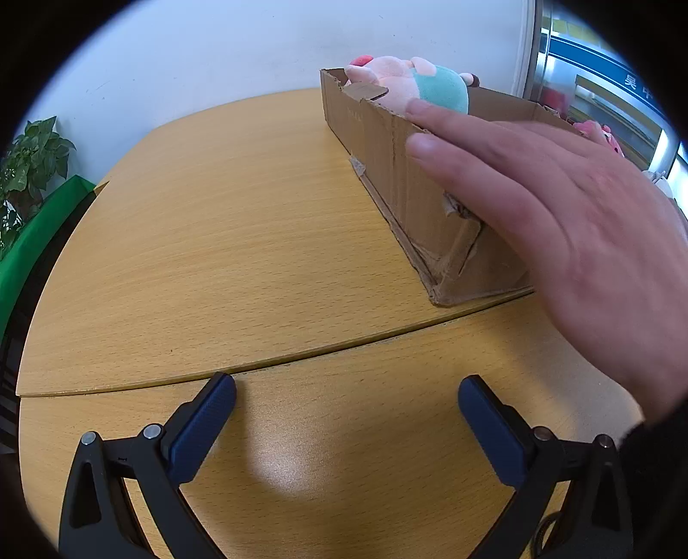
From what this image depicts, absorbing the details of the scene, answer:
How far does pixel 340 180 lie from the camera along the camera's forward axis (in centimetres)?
25.7

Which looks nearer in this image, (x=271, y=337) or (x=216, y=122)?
(x=271, y=337)

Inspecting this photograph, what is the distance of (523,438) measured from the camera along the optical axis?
0.06m

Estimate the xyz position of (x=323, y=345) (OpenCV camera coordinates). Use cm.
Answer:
(-1.3, 2.9, 15.3)

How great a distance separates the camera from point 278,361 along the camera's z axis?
148 mm

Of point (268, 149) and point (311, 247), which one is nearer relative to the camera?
point (311, 247)

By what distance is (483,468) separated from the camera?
10.8cm

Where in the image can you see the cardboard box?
(387,159)

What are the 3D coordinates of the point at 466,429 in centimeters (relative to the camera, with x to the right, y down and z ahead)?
(6.7, 7.4, 12.2)

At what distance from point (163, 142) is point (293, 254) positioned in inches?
22.26

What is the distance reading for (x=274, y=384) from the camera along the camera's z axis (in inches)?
5.54

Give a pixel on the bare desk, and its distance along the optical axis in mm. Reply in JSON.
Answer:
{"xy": [193, 241], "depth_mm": 211}

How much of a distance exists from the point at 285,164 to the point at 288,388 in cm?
25.8

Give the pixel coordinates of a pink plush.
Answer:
(400, 79)

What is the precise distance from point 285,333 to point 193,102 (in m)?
0.82

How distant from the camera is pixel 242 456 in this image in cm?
11.6

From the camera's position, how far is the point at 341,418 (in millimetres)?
131

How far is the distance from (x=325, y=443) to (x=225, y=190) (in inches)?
10.53

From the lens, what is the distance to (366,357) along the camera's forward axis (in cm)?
14.9
